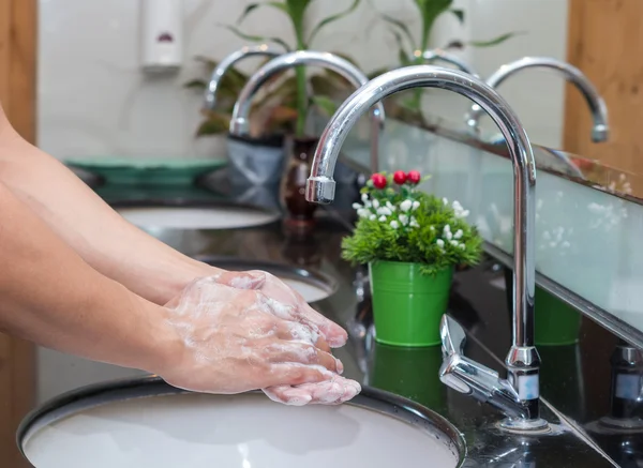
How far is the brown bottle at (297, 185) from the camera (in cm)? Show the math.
Edges: (299, 137), (297, 233)
Real size ≈ 21.8 cm
Apparent size = √((299 − 297)² + (233 − 137)²) = 96 px
Focal length ≈ 1060 px
Depth = focal length × real size ÷ apparent size = 1060 × 21.8 ÷ 96 = 240.7 cm
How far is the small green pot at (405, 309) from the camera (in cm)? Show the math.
Edges: (411, 262), (411, 346)
Real size ≈ 11.0 cm
Apparent size = 346 − 262 = 84 px
Depth = focal length × real size ÷ apparent size = 1060 × 11.0 ÷ 84 = 138.8 cm
